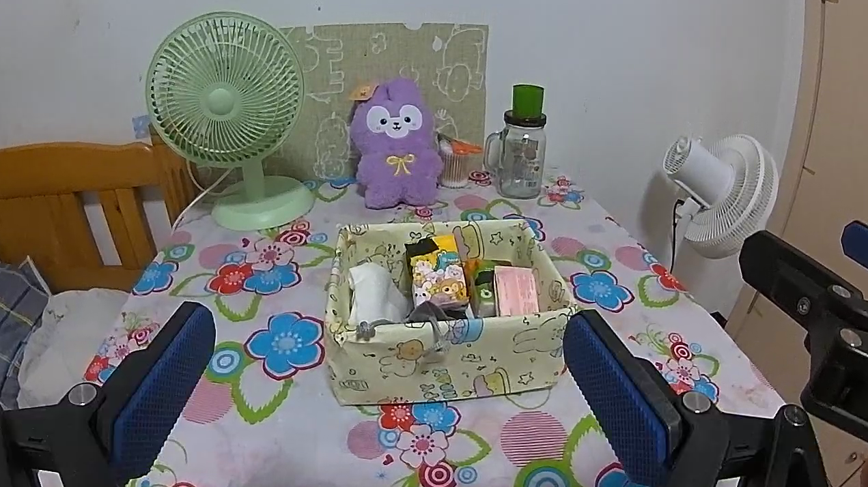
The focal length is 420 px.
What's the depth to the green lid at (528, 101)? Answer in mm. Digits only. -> 639
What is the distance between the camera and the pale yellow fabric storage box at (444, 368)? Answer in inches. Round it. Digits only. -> 12
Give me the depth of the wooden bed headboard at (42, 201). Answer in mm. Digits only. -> 704
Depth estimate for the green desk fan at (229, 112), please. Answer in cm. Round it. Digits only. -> 50
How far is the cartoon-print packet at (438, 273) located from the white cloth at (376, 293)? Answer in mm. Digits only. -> 60
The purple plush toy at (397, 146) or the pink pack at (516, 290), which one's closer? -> pink pack
